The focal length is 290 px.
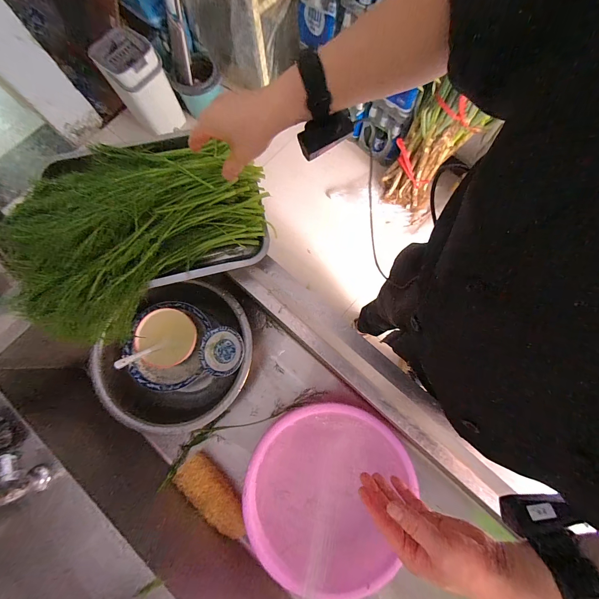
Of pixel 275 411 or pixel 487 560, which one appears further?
pixel 275 411

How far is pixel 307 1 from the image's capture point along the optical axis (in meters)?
1.087

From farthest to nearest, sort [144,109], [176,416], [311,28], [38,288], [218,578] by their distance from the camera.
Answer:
1. [144,109]
2. [311,28]
3. [176,416]
4. [218,578]
5. [38,288]

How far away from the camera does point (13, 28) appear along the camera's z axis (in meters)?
1.040

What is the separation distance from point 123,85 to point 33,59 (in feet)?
1.079

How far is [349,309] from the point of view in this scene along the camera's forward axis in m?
1.297

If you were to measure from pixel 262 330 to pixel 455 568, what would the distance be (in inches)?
22.14

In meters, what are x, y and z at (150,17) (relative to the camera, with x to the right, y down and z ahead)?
(-0.660, -1.255, 1.297)

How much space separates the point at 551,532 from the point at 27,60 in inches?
74.71

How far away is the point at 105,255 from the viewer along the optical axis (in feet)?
1.510

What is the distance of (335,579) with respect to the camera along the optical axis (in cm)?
54.2

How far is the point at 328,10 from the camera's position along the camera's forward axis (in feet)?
3.517

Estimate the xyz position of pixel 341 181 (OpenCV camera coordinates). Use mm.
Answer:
(208, -574, 1404)

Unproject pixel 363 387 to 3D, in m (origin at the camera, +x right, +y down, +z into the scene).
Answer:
(0.110, 0.150, 0.501)

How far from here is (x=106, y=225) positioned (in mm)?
450

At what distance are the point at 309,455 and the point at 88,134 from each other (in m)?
1.687

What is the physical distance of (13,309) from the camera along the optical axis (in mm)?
471

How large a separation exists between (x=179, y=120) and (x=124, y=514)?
60.30 inches

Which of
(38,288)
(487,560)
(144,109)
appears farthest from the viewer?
(144,109)

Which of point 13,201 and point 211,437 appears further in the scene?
point 13,201

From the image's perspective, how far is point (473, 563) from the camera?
0.915 feet

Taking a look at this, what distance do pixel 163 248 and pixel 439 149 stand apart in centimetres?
118.0

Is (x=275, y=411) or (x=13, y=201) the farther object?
(x=13, y=201)
